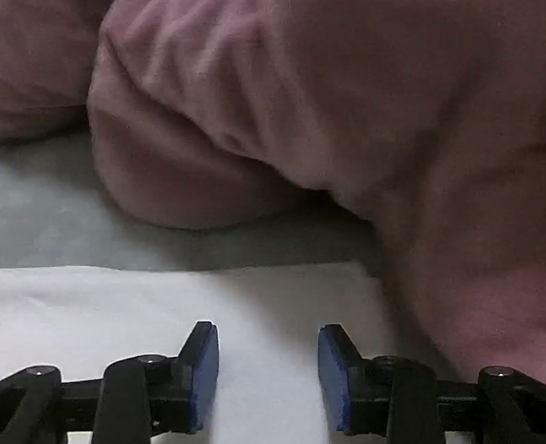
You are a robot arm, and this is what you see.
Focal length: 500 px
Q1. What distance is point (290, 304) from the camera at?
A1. around 20 cm

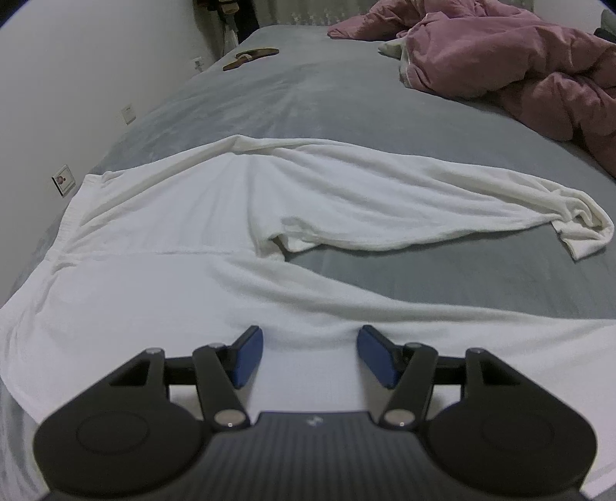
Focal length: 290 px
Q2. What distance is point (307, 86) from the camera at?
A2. around 41 cm

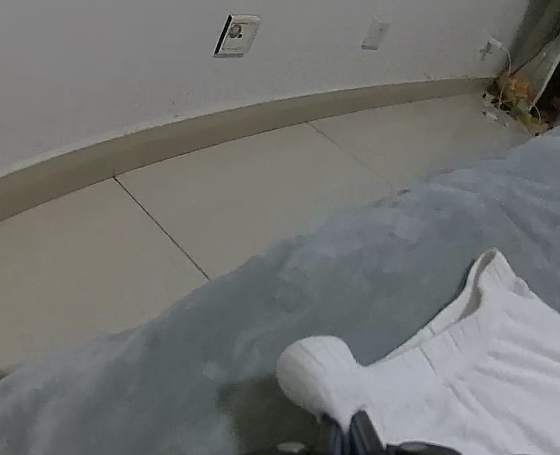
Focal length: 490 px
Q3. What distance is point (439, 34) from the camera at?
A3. around 158 cm

